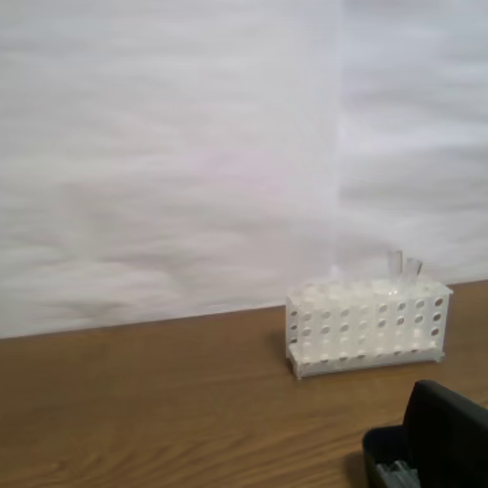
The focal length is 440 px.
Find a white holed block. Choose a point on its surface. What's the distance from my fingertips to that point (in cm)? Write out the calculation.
Where the fingertips would meet: pixel (189, 407), depth ≈ 9.6 cm
White holed block: pixel (365, 324), depth ≈ 50.7 cm
Ahead = object depth − fingertip depth = 50.7 − 9.6 = 41.1 cm
Right of the fingertips ≈ 20.5 cm
Down from the fingertips ≈ 5.6 cm
Distance = √(ahead² + right² + down²) = √(41.1² + 20.5² + 5.6²) = 46.3 cm
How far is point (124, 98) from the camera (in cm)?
56.2
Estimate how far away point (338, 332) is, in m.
0.51
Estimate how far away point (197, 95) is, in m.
0.57
